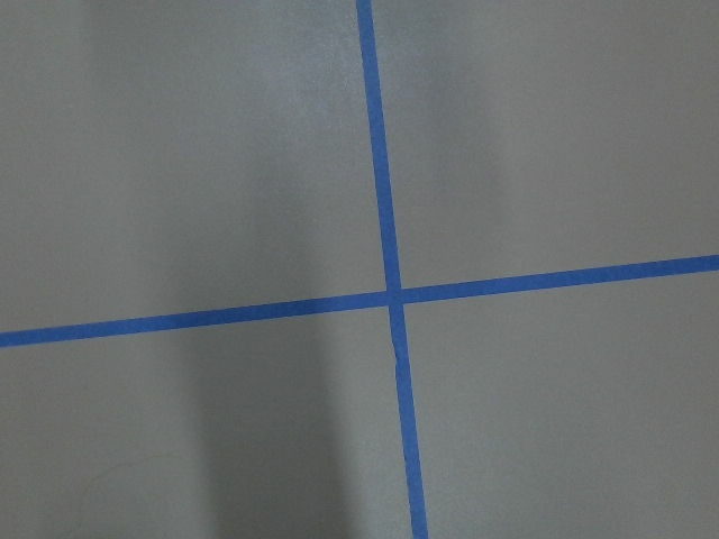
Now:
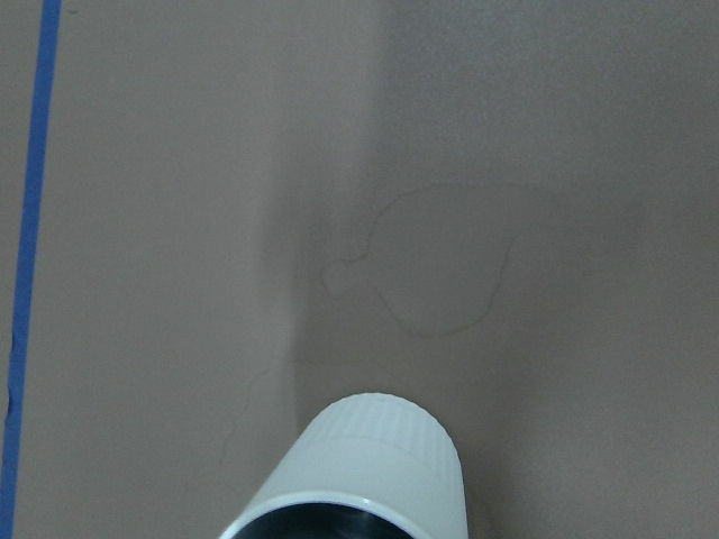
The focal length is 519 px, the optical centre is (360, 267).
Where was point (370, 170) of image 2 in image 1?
[71, 469]
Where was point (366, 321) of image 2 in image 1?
out of view
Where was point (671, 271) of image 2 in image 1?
[263, 485]
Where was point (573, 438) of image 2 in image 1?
out of view
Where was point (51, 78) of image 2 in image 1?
out of view
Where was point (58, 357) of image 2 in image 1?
out of view
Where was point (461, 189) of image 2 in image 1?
[129, 467]
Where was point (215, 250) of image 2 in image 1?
out of view
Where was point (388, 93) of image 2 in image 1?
[70, 419]
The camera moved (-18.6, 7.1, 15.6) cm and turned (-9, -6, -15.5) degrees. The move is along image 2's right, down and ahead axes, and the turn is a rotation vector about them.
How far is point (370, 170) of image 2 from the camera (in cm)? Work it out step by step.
Match in image 1: (71, 469)
Lens distortion: small
With the camera's turn undone = (71, 469) rotated by (9, 6, 15.5) degrees = (118, 304)
Shift in x = 118 - 370 = -252 px
Pixels from centre = 118 - 360 = -242 px
Depth = (focal length * move right - pixels from centre * move ahead) / shift = (519 * (-18.6) - (-242) * 15.6) / (-252) = (-9653.4 - (-3775.2)) / (-252) = -5878.2 / (-252) = 23.3 cm
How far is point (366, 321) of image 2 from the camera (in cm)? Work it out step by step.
Match in image 1: out of view, so can't triangulate
Estimated depth ≈ 23.9 cm
